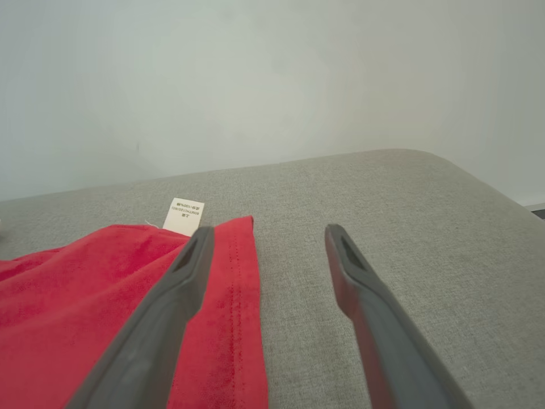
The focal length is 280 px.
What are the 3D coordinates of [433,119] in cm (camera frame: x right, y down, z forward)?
(32.2, -17.1, 55.3)

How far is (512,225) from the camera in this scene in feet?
0.816

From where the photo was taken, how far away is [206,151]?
1.744 ft

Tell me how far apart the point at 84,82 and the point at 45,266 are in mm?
378

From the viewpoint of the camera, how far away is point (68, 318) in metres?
0.173

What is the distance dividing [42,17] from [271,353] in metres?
0.550

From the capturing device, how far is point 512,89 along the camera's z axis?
0.542m

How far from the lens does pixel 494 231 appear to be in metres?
0.240

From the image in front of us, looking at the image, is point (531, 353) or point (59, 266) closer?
point (531, 353)

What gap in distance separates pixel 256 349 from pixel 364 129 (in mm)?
496

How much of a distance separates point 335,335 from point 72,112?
53.5 cm

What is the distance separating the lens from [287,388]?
0.139m

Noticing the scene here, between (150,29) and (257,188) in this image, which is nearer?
(257,188)

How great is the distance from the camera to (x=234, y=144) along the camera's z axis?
0.531 meters

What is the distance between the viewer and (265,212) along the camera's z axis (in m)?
0.274

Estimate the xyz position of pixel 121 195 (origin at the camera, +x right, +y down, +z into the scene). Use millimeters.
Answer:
(-179, -10, 337)

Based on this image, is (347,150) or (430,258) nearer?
(430,258)

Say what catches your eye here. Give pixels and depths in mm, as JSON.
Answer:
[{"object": "hem", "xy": [242, 295], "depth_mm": 173}]
